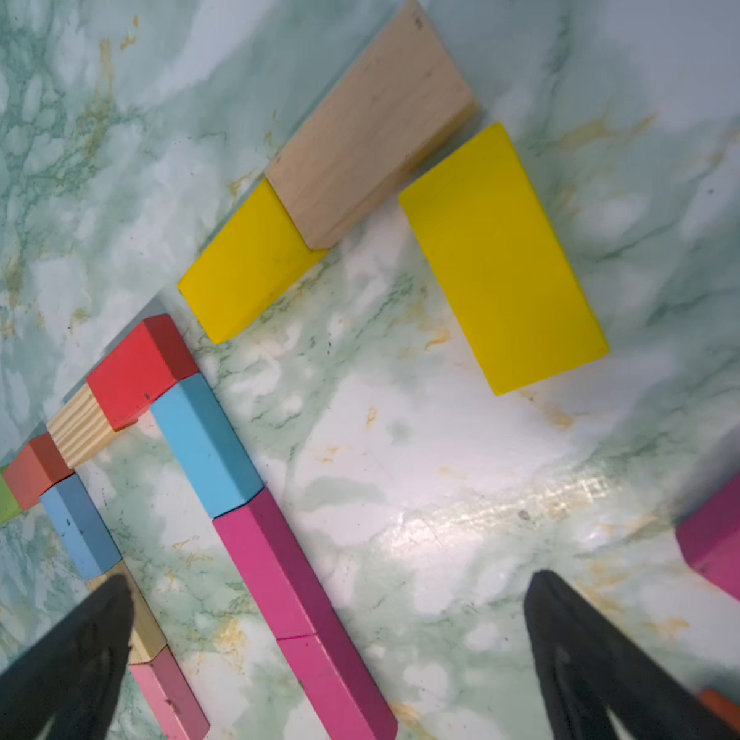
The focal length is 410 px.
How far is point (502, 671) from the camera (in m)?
0.158
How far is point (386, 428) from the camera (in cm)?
15.4
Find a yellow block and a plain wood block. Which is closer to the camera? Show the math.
Yellow block: pixel (255, 263), depth ≈ 14.5 cm
Plain wood block: pixel (369, 127), depth ≈ 11.7 cm
Comparison: 11.7 < 14.5
Closer to the camera: plain wood block
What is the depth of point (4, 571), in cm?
37.7
